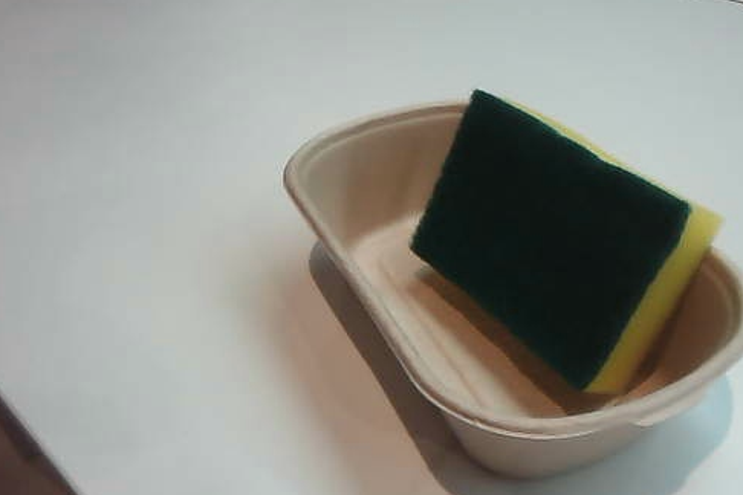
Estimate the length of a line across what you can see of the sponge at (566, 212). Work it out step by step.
True size ≈ 6.9 cm
Opposite edges: (503, 322), (602, 152)
Size in pixels = √((602 − 503)² + (322 − 152)²) = 197 px
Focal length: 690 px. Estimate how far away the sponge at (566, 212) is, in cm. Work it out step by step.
Distance from the camera = focal length × true size ÷ size in pixels = 690 × 6.9 ÷ 197 = 24.2 cm
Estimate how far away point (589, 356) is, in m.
0.230
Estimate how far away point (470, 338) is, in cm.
27.2
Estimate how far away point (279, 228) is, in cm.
33.3
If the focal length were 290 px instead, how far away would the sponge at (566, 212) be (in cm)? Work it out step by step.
Distance from the camera = focal length × true size ÷ size in pixels = 290 × 6.9 ÷ 197 = 10.2 cm
